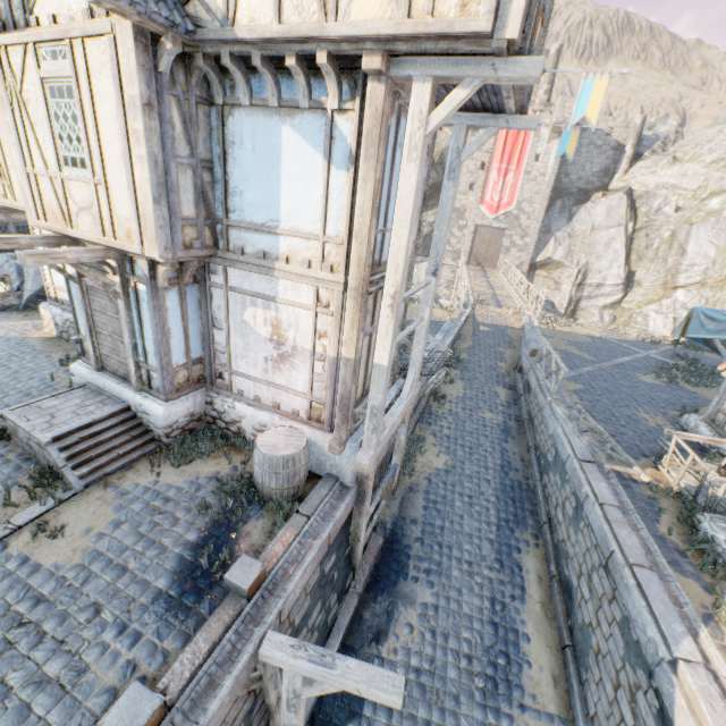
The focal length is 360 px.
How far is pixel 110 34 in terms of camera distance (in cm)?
485

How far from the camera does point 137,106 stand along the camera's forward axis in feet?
16.7

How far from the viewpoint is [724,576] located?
629cm

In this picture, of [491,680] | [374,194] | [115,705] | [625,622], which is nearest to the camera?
[115,705]

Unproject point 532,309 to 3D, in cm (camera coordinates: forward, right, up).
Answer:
(2198, 1027, 326)

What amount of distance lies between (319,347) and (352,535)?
4.17 meters

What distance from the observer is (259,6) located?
4535 millimetres

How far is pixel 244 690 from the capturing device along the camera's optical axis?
187 inches

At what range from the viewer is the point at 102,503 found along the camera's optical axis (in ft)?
20.6

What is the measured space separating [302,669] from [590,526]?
628cm

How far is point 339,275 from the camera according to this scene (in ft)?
19.6

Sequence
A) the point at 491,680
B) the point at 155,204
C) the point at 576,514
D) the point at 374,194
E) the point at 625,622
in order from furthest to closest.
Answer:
the point at 576,514 > the point at 491,680 > the point at 625,622 > the point at 155,204 > the point at 374,194

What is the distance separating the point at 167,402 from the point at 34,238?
371 centimetres

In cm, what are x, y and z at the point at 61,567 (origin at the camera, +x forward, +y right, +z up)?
(521, -432, -294)

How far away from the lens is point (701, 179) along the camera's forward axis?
29.8 metres

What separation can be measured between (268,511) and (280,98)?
6704 mm

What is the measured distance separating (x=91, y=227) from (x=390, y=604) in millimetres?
9744

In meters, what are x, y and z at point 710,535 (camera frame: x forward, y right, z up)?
(6.86, 6.57, -3.27)

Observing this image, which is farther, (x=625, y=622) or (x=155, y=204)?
(x=625, y=622)

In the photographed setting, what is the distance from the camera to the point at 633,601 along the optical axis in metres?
5.82

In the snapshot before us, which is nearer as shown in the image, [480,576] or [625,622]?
[625,622]

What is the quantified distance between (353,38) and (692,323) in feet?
48.1

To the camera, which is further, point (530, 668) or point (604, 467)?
point (604, 467)
